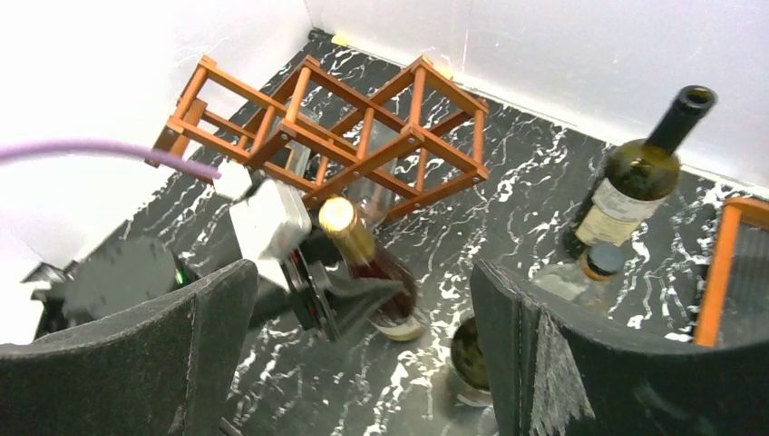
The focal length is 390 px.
Along the gripper's pointing direction, would the glossy brown wine bottle seen at 637,182 lie beyond a 100 mm advance? Reply YES or NO.
YES.

In which direction and by how much should the end effector translate sideways to align with the glossy brown wine bottle seen at 637,182, in millimetres? No need to be exact.
Right: 285 mm.

